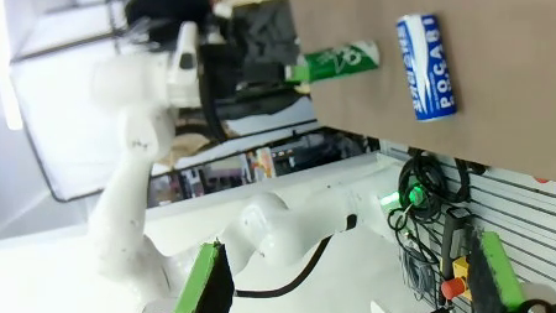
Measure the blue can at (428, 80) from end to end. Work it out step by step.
Actual size ≈ 13.0 cm
Opposite edges: (415, 15), (437, 118)
Apparent size = √((437 − 415)² + (118 − 15)²) = 105 px
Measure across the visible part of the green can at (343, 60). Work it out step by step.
Actual size ≈ 15.7 cm
Opposite edges: (287, 73), (378, 52)
Apparent size = √((378 − 287)² + (73 − 52)²) = 93 px
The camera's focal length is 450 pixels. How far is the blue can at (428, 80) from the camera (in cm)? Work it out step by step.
Distance from the camera = focal length × actual size ÷ apparent size = 450 × 13.0 ÷ 105 = 55.7 cm
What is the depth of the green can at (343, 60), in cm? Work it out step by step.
Distance from the camera = focal length × actual size ÷ apparent size = 450 × 15.7 ÷ 93 = 76.0 cm
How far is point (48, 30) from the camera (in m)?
2.089
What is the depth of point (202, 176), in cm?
240.3
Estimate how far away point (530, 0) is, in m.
0.399
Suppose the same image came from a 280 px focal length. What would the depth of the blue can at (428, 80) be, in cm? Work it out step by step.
Distance from the camera = focal length × actual size ÷ apparent size = 280 × 13.0 ÷ 105 = 34.7 cm
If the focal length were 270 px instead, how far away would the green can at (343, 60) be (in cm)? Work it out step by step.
Distance from the camera = focal length × actual size ÷ apparent size = 270 × 15.7 ÷ 93 = 45.6 cm
